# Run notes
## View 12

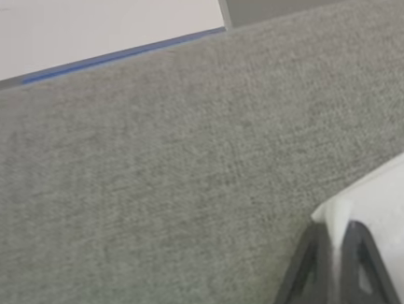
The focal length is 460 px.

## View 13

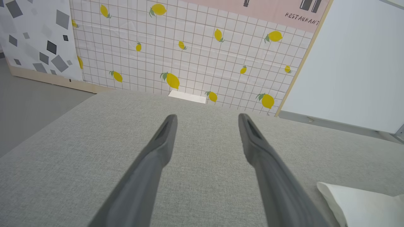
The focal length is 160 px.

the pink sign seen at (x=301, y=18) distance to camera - 29.0 inches
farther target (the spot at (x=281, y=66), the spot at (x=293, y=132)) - the spot at (x=281, y=66)
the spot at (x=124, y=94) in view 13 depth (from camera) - 16.9 inches
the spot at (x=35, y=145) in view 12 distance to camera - 4.9 inches
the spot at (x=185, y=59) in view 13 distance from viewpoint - 34.5 inches
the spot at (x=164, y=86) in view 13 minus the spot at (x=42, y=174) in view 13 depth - 30.7 inches
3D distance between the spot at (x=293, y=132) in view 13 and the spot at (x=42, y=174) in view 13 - 19.2 inches
